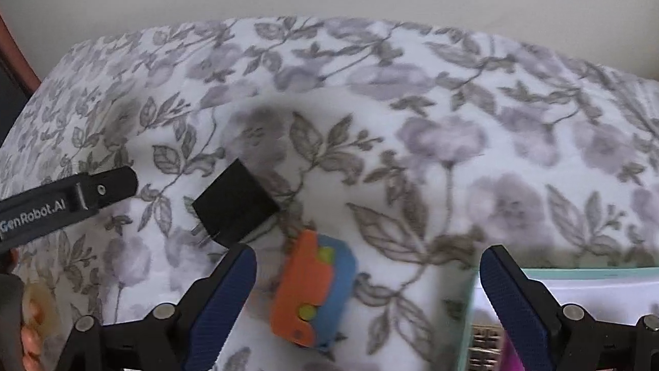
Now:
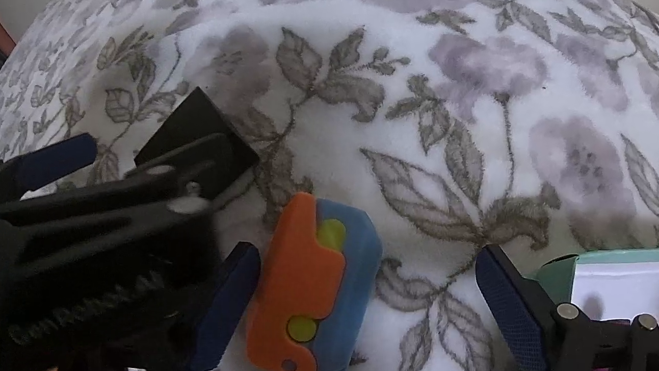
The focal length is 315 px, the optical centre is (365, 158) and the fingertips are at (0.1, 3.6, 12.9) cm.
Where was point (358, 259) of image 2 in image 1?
[343, 271]
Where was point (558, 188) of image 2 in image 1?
[485, 227]
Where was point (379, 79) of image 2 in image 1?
[361, 154]
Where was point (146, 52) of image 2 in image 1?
[187, 120]
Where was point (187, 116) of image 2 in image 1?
[230, 179]
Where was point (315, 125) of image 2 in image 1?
[317, 186]
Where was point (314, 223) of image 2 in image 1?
[315, 248]
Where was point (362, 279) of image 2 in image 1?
[345, 284]
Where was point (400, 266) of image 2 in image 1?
[370, 277]
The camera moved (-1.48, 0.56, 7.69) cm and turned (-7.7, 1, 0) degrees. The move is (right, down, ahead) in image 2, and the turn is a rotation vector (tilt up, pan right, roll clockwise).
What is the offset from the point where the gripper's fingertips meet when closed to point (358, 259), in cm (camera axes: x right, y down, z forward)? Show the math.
Match in image 1: (343, 271)
Lens distortion: too large to triangulate
Estimated depth ~ 11.0 cm
Right of the camera ~ -0.3 cm
Down from the camera ~ 3.7 cm
From the fingertips = (right, down, depth) - fingertips = (-0.3, 3.7, 11.0) - (0.1, 3.6, 12.9) = (-0.4, 0.1, -1.9) cm
If I closed now, would that point be between the fingertips? yes
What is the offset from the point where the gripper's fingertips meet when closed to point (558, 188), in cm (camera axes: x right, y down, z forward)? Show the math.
Match in image 1: (485, 227)
Lens distortion: too large to triangulate
Estimated depth ~ 13.1 cm
Right of the camera ~ 9.3 cm
Down from the camera ~ 1.4 cm
From the fingertips = (right, down, depth) - fingertips = (9.3, 1.4, 13.1) - (0.1, 3.6, 12.9) = (9.2, -2.2, 0.2) cm
If I closed now, would that point be between the fingertips? no
